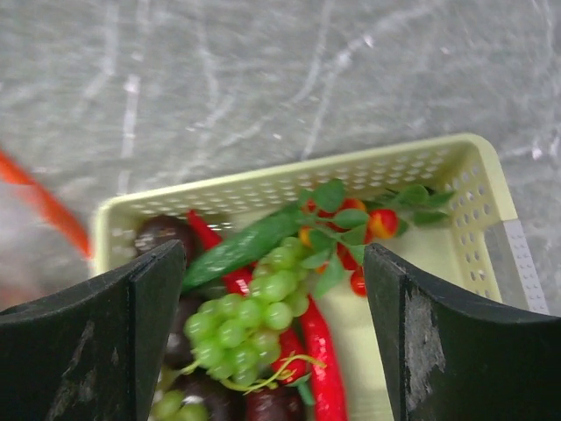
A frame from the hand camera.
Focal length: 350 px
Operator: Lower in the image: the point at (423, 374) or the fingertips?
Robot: the point at (423, 374)
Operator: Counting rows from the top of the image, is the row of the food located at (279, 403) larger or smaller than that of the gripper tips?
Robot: larger
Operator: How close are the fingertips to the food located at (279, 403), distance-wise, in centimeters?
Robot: approximately 15.9 centimeters
